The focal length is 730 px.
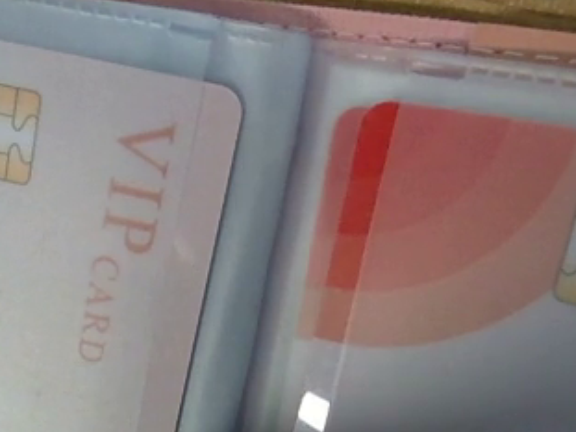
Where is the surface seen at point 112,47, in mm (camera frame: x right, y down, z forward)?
(-20, -19, 83)

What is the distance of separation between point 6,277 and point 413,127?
0.166 feet

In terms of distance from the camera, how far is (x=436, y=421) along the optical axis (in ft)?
0.252

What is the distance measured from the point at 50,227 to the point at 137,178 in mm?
12

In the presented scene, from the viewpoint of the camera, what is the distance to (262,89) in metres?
0.082

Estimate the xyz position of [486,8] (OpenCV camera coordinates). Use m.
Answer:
(0.021, -0.022, 0.083)

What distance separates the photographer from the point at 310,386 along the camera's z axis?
0.273 feet

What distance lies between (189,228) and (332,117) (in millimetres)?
20

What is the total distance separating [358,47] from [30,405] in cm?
5.8

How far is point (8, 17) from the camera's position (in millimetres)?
83

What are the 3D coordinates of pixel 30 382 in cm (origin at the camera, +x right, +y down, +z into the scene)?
(-3.2, 2.1, 8.7)

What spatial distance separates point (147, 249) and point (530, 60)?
1.79 inches

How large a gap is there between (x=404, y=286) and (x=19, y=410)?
5.0cm

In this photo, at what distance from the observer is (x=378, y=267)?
7.9 centimetres

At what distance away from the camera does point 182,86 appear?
82 mm

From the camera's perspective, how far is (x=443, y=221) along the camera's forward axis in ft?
0.251

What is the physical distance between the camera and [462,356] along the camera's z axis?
0.076 metres

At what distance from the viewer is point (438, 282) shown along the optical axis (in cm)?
7.7
